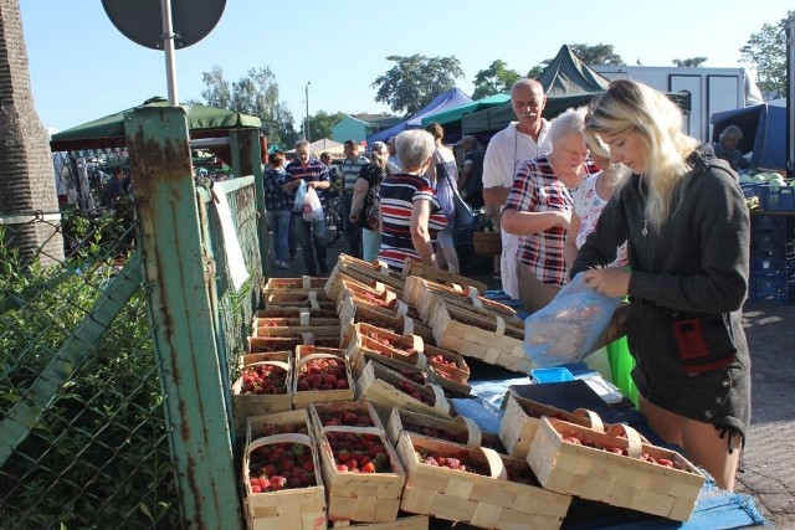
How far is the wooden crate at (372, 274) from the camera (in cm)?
420.3
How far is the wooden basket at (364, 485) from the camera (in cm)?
188.3
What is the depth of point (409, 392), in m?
2.396
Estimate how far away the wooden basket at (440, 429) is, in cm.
224.0
